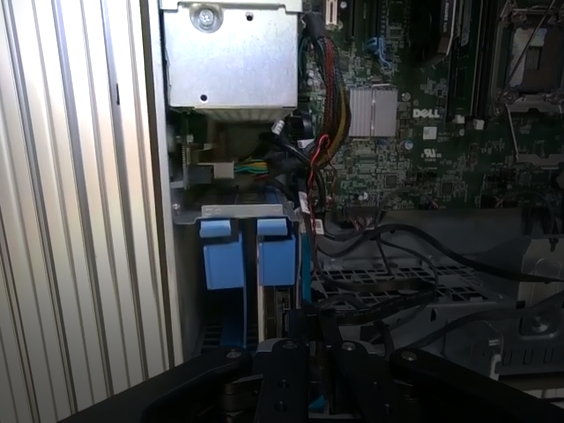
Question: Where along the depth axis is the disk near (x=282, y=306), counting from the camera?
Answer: 0.209 meters

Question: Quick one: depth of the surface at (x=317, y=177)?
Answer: 0.284 meters

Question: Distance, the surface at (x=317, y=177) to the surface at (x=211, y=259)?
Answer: 0.125 meters

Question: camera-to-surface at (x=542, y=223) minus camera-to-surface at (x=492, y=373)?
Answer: 0.149 meters

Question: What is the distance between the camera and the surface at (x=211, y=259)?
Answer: 0.194 meters

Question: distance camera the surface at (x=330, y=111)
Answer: 0.254 meters

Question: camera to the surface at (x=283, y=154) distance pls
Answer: 0.270 meters

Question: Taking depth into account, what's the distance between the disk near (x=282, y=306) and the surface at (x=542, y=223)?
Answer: 0.326 meters

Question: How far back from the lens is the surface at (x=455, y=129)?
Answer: 0.334 meters

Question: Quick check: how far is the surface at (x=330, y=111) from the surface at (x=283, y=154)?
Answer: 0.047 meters

